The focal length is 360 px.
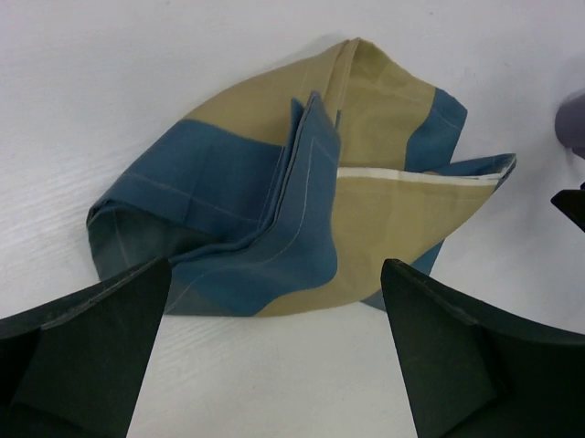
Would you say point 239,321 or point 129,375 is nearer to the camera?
point 129,375

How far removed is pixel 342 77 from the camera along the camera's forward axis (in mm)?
268

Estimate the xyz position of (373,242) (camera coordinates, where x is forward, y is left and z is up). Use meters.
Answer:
(0.331, -0.078, -0.016)

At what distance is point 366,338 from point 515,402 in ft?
0.991

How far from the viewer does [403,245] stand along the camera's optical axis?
0.334 metres

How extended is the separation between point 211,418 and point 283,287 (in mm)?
129

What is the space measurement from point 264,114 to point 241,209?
84 millimetres

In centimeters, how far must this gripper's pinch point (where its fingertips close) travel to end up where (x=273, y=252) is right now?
7.9

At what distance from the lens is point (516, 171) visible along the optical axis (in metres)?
0.429

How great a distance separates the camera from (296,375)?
0.324 metres

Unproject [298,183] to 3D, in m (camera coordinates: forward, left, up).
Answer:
(0.217, -0.006, 0.025)

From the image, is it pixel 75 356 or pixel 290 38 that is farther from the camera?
pixel 290 38

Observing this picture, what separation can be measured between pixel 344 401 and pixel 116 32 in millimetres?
370

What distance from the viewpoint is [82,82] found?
247 mm

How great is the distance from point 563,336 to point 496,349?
1.4 cm

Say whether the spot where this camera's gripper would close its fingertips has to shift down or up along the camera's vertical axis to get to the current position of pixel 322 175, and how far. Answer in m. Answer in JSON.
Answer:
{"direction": "up", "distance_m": 0.049}

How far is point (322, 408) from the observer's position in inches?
13.25

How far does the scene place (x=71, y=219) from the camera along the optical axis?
0.814ft

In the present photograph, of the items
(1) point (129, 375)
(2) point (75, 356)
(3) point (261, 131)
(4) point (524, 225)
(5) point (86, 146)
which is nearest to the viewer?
(2) point (75, 356)

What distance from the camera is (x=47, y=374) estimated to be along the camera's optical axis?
75 mm

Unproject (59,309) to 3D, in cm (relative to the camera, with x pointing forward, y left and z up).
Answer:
(8.8, 5.7, -2.1)

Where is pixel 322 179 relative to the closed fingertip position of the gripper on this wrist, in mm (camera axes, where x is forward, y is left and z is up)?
(84, -27, 47)

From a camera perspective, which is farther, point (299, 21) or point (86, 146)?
point (299, 21)

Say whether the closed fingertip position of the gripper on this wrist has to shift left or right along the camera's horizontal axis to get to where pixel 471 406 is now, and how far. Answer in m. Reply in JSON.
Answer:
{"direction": "right", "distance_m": 0.045}

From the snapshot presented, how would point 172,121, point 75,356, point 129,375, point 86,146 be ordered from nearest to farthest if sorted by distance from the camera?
point 75,356 → point 129,375 → point 86,146 → point 172,121

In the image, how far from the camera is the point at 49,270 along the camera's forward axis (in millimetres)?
244

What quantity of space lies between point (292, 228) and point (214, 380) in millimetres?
161
